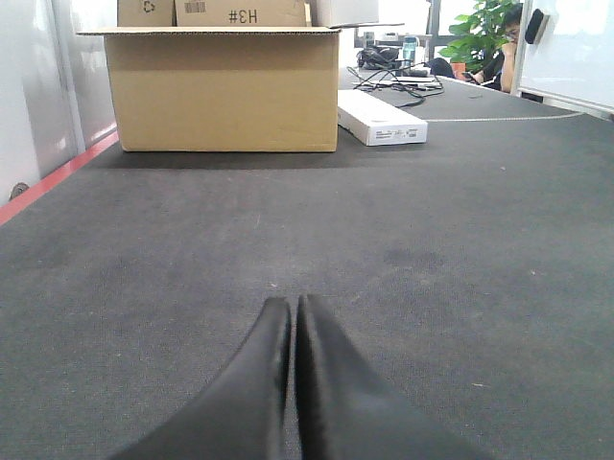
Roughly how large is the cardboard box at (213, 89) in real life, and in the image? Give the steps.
Real size ≈ 44.3 cm
Opposite edges: (111, 89), (336, 89)
Size in pixels = 336 - 111 = 225 px
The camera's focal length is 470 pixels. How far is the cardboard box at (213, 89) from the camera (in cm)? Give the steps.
Depth = focal length · real size / size in pixels = 470 · 44.3 / 225 = 92.5 cm
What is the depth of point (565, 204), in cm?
70.0
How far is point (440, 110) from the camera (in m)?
1.46
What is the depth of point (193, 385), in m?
0.35
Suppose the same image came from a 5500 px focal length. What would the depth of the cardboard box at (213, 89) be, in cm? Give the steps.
Depth = focal length · real size / size in pixels = 5500 · 44.3 / 225 = 1082.9 cm
